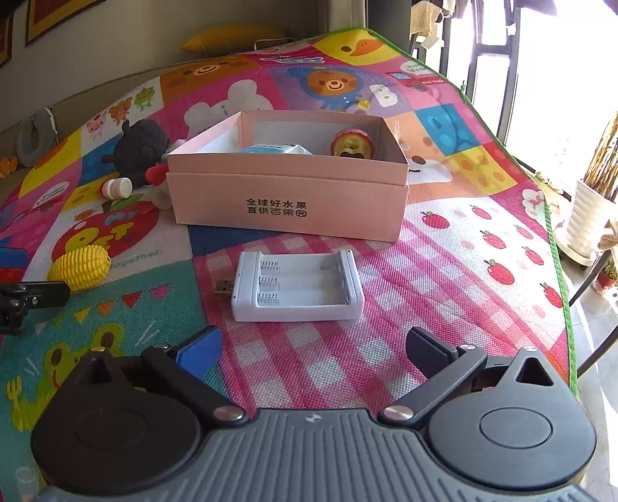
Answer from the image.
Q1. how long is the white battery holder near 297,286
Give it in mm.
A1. 75

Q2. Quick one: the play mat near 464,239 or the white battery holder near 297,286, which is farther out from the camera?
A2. play mat

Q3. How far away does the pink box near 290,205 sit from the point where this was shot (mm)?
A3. 222

